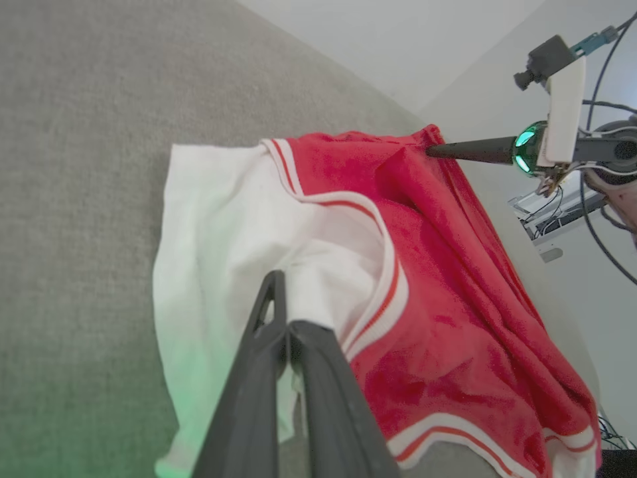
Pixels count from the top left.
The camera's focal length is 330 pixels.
Pixel (141, 152) and pixel (175, 429): which of them is farther from the lens? -> Pixel (141, 152)
distance camera pixel (196, 262) -> About 12.0 centimeters
I want to know how far pixel (357, 325) is from the camera. -> About 10.7 centimeters
Give me the range from the camera to pixel (181, 318). -> About 11.3 centimeters
